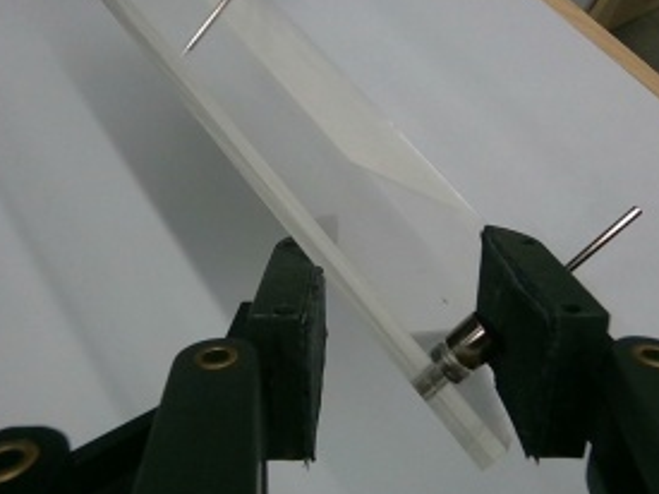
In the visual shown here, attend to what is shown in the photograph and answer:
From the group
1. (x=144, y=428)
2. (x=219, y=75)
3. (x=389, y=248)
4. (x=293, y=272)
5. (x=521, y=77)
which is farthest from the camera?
(x=521, y=77)

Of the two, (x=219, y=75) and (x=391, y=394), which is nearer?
(x=391, y=394)

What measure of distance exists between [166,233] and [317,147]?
10.5 centimetres

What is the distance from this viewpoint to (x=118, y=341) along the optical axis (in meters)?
0.246

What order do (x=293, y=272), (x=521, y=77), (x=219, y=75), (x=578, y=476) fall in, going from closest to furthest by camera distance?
(x=293, y=272) < (x=578, y=476) < (x=219, y=75) < (x=521, y=77)

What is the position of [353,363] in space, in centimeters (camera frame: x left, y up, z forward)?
(-1.2, -5.7, 25.5)

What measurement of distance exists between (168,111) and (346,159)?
0.365ft

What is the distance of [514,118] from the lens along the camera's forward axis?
1.192 ft

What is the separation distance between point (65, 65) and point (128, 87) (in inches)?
1.61

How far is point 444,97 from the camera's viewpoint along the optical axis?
1.194ft

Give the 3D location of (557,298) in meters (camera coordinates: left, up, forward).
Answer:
(-0.034, -0.008, 0.076)

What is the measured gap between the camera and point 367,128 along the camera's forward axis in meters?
0.337

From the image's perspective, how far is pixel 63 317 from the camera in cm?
24.8

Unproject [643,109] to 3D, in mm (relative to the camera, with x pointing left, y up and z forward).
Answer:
(-246, 108, 391)

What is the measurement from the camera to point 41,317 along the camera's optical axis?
247mm

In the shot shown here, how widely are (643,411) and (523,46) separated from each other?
412 millimetres

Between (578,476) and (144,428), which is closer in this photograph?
(144,428)

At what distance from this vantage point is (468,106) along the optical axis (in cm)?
36.3

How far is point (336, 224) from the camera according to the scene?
0.967 feet

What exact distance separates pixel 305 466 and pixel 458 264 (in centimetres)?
13.6

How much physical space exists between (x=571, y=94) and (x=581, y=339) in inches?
14.64

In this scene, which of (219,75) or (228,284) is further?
(219,75)

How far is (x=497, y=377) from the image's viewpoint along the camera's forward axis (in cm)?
9.3
